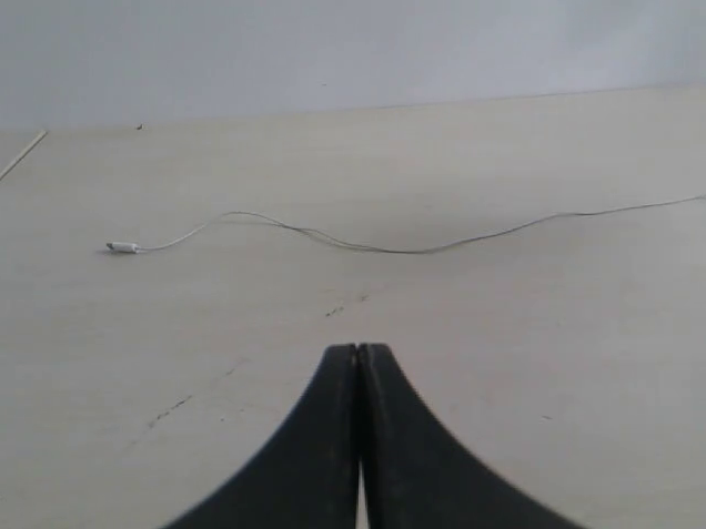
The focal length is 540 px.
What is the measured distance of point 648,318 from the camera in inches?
14.04

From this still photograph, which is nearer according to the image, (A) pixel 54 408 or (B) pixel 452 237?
(A) pixel 54 408

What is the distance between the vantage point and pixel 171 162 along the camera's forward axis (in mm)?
576

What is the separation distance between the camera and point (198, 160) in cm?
57.6

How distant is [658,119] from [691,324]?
31.8 centimetres

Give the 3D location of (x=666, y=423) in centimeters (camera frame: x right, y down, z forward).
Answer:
(16.6, 8.4, 29.7)

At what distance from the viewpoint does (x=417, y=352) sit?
348mm

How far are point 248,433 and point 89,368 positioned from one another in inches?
4.83

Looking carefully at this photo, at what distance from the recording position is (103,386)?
34.4 cm

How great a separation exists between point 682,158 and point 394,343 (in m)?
0.354

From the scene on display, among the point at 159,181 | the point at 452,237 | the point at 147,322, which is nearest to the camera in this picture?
the point at 147,322

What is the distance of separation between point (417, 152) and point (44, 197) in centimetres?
37.1

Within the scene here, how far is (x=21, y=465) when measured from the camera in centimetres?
30.5

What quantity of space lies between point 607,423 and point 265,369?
19.7 cm

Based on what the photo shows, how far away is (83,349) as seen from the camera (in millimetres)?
370

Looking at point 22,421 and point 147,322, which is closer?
point 22,421

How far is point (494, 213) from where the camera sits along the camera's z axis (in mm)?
462

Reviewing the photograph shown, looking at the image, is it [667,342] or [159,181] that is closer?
[667,342]

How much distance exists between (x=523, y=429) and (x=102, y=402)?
244mm

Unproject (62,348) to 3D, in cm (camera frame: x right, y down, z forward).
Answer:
(-19.5, 5.6, 37.2)

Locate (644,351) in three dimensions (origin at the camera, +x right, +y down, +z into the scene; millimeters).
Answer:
(176, 52, 337)

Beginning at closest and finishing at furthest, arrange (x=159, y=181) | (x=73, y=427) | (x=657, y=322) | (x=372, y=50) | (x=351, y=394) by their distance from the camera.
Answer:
(x=351, y=394) → (x=73, y=427) → (x=657, y=322) → (x=159, y=181) → (x=372, y=50)

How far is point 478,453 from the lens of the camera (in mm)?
291
